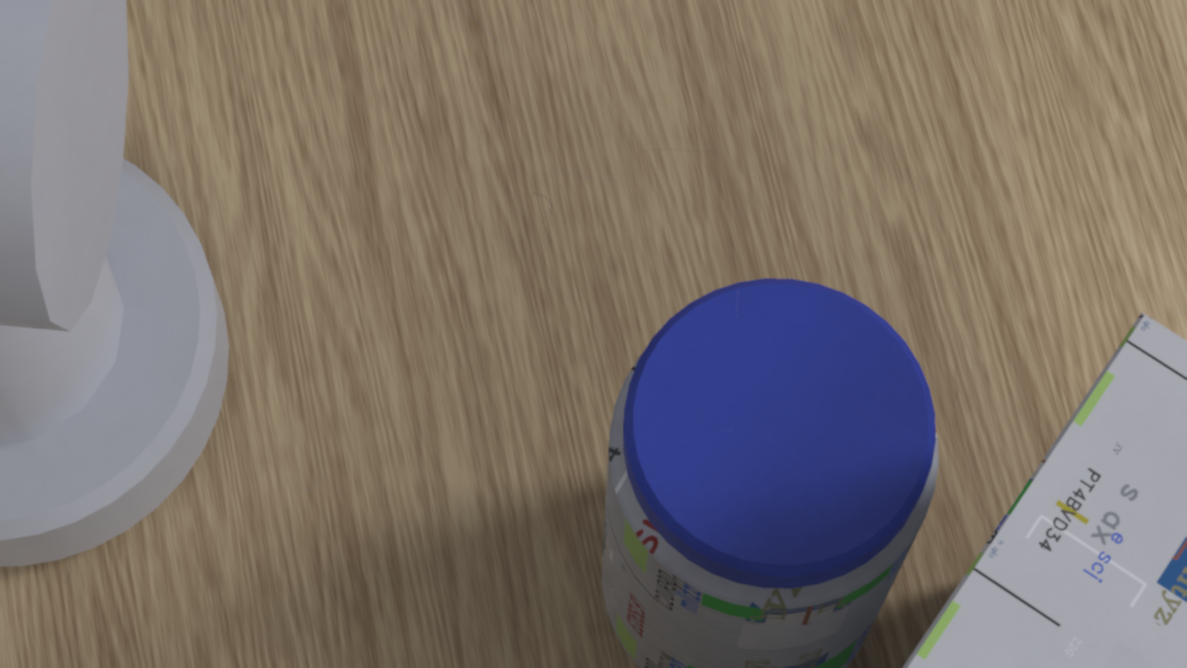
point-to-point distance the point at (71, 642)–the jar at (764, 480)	0.228 metres
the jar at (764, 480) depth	0.574 metres
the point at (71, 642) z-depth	0.707 metres
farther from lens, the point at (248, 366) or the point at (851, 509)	The point at (248, 366)
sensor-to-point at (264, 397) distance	0.731 metres
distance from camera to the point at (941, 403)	0.732 metres
